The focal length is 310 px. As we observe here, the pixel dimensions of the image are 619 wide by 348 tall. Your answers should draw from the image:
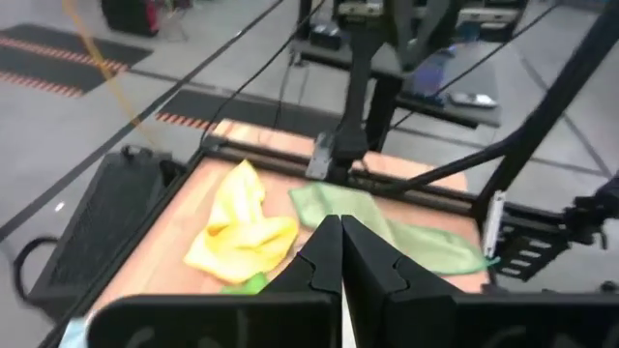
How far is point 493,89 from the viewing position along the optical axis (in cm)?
122.2

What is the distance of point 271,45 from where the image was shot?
363.6 cm

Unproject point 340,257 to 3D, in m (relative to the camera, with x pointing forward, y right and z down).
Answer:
(0.075, 0.007, 0.019)

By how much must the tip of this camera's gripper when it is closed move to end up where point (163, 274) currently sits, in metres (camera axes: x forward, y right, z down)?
(0.480, -0.290, 0.164)

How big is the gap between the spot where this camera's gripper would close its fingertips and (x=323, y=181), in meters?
0.698

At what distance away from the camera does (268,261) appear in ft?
2.030

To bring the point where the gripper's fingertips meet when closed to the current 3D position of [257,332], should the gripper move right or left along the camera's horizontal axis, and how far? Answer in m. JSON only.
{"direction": "left", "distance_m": 0.016}

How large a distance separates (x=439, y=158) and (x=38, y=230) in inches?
97.29

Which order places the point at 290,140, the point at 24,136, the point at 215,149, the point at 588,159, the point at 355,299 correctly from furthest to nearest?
the point at 588,159 > the point at 24,136 > the point at 290,140 > the point at 215,149 > the point at 355,299

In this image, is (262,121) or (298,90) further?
(298,90)

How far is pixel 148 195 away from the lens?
108.1cm

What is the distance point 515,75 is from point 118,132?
4165 millimetres

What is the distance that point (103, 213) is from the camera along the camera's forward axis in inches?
39.40

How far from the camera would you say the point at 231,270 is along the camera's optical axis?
0.599m

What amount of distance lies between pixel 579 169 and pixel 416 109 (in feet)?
7.754

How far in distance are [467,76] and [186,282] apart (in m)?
1.270

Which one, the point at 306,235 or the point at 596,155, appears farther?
the point at 596,155

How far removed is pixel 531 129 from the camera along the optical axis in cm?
61.5

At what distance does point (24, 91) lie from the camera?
2.410m

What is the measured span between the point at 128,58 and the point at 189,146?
1545 millimetres

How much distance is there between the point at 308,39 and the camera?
115.3 cm

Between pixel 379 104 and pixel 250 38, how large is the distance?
316.1 centimetres

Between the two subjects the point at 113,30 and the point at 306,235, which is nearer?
the point at 306,235

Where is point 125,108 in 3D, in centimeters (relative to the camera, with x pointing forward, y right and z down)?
(240.6, -144.6, -53.3)

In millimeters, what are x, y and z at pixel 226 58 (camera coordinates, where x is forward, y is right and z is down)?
(3270, -893, -1248)

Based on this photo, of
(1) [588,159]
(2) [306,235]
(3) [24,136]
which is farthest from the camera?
(1) [588,159]

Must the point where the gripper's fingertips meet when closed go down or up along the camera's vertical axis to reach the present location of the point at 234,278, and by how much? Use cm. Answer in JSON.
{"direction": "down", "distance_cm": 17.2}
